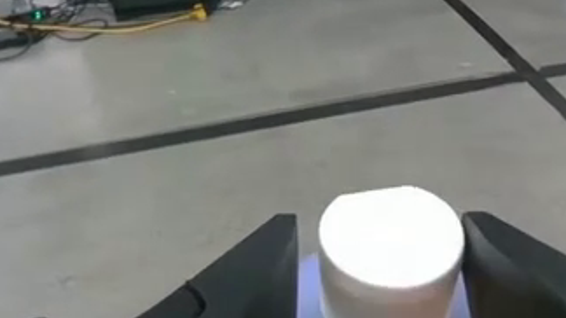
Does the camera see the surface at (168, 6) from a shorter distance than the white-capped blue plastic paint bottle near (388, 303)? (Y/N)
N
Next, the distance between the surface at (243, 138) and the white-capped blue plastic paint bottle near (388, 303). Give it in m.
1.745 metres
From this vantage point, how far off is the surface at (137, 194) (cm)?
165.8 centimetres
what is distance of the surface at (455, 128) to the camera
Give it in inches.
70.7 inches
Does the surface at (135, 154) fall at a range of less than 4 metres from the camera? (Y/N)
Y
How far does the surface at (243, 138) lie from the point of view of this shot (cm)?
182.9 centimetres
